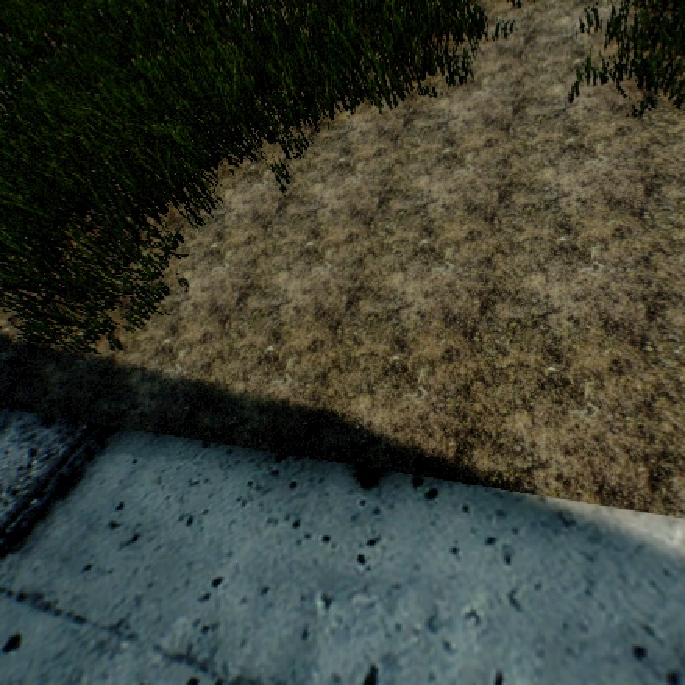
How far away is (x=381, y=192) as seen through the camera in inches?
165

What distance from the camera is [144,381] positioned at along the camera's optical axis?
4110mm

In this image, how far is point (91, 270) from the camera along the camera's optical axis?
5030 millimetres

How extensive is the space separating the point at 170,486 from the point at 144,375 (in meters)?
1.12

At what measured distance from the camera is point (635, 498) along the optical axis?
2.41 metres

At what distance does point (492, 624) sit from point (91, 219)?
547cm

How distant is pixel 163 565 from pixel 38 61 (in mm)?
8187

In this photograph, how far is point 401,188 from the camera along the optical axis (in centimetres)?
414

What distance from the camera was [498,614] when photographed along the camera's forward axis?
2.25 m

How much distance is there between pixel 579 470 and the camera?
2.57 m

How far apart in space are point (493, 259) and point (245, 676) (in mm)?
2806

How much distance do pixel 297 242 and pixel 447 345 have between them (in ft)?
5.64

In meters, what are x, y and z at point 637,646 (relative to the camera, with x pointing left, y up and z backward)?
(-1.22, -1.26, -2.00)

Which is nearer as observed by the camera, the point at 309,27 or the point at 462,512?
the point at 462,512

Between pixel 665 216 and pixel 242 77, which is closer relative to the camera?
pixel 665 216

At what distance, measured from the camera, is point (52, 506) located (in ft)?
11.6

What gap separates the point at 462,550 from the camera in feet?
8.22

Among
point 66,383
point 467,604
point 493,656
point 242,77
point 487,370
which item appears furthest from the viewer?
point 242,77

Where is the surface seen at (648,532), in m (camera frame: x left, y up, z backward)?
(-1.47, -0.91, -2.29)

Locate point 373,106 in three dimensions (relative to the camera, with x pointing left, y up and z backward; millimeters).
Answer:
(-324, 2336, -4856)

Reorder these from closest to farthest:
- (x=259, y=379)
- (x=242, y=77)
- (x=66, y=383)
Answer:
(x=259, y=379) → (x=66, y=383) → (x=242, y=77)

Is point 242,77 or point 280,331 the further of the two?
point 242,77

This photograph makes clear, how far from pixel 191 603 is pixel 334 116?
14.3ft
